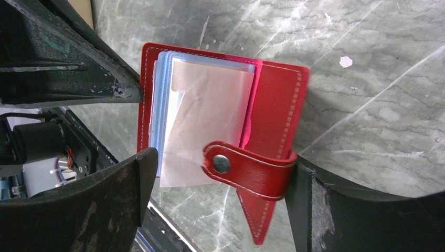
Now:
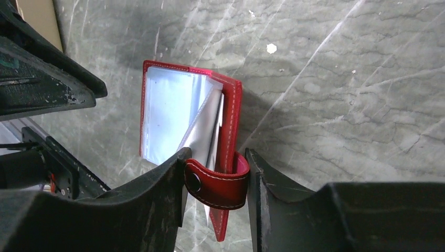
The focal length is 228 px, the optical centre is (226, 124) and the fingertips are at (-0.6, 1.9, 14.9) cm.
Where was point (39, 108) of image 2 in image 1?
[84, 98]
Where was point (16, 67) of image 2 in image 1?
[66, 52]
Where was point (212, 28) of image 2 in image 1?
[275, 27]
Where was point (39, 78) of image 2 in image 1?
[88, 66]
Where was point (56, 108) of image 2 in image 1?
[101, 99]
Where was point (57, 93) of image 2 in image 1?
[104, 84]
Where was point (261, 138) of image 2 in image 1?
[313, 157]
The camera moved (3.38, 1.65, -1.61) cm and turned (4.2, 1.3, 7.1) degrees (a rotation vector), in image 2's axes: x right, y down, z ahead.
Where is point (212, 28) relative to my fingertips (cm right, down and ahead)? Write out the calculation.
Same point in image 1: (275, 27)
Lens distortion: small
Without the rotation = (275, 27) rotated by (-4.2, -1.3, -7.1) degrees = (257, 42)
Parallax in x = 257 - 212 = 45 px
Pixels from centre = 257 - 226 = 31 px
Depth = (focal length * move right - pixels from centre * move ahead) / parallax = (228 * 3.38 - 31 * (-1.61)) / 45 = (770.64 - (-49.91)) / 45 = 820.55 / 45 = 18.2 cm
Right of the camera = (x - centre x) * depth / focal length = (212 - 226) * 18.2 / 228 = -1.1 cm
Down from the camera = (y - centre y) * depth / focal length = (28 - 124) * 18.2 / 228 = -7.7 cm
Offset = (right, down, depth) - fingertips = (-1.1, -7.7, 18.2) - (-0.6, 1.9, 14.9) = (-0.5, -9.6, 3.3) cm
If I closed now, would that point be between the fingertips? no
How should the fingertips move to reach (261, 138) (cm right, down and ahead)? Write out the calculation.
Same point in image 1: (313, 157)
Lens distortion: small
Without the rotation = (313, 157) rotated by (-4.2, -1.3, -7.1) degrees = (313, 163)
Parallax in x = 313 - 261 = 52 px
Pixels from centre = 313 - 226 = 87 px
Depth = (focal length * move right - pixels from centre * move ahead) / parallax = (228 * 3.38 - 87 * (-1.61)) / 52 = (770.64 - (-140.07)) / 52 = 910.71 / 52 = 17.5 cm
Right of the camera = (x - centre x) * depth / focal length = (261 - 226) * 17.5 / 228 = 2.7 cm
Down from the camera = (y - centre y) * depth / focal length = (138 - 124) * 17.5 / 228 = 1.1 cm
Offset = (right, down, depth) - fingertips = (2.7, 1.1, 17.5) - (-0.6, 1.9, 14.9) = (3.3, -0.8, 2.6) cm
If I closed now, would that point be between the fingertips? no
